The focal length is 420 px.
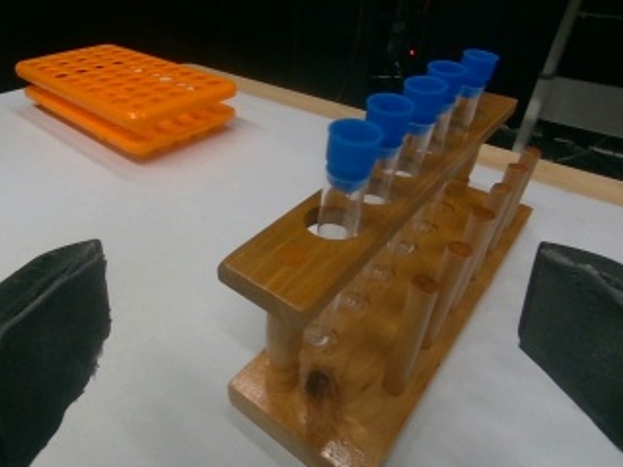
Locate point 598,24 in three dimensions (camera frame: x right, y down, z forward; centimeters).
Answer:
(99.9, -73.4, 158.1)

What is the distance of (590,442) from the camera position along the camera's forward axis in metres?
0.188

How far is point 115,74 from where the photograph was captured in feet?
1.374

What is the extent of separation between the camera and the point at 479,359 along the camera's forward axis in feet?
0.721

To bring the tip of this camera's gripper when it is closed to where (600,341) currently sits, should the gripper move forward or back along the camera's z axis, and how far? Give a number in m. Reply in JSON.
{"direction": "back", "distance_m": 0.038}

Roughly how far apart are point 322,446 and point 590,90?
1636 mm

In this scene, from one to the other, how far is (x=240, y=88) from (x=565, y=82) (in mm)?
1292

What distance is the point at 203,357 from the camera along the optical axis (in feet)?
0.680

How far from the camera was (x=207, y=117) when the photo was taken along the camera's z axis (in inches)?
16.00

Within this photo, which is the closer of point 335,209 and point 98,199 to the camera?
point 335,209

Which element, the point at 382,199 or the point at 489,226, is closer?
the point at 382,199

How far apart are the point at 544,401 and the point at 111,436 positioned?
0.629 ft

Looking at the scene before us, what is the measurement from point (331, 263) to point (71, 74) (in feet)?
1.357

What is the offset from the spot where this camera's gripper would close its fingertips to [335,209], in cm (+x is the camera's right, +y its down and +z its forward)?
(1.0, -1.5, 3.1)

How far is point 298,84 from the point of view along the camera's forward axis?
160.2cm

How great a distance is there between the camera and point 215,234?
0.288 meters

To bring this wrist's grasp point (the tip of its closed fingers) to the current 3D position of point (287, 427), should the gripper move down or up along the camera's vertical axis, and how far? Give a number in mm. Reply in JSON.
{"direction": "down", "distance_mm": 70}

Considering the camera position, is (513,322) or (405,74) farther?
(405,74)

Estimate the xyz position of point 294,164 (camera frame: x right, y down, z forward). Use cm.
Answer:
(-1.6, -6.2, 37.9)

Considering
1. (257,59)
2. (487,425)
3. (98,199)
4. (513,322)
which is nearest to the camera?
(487,425)

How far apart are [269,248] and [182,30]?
1582 mm

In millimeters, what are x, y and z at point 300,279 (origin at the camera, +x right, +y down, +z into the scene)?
(-4, 14, 133)

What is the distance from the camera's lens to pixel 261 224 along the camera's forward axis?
30.1cm

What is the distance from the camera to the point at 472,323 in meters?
0.239

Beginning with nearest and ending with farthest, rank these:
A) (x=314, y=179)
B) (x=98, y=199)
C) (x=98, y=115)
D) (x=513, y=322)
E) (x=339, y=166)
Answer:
(x=339, y=166) → (x=513, y=322) → (x=98, y=199) → (x=314, y=179) → (x=98, y=115)

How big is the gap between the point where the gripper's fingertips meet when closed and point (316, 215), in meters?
0.056

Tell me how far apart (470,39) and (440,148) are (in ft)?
5.455
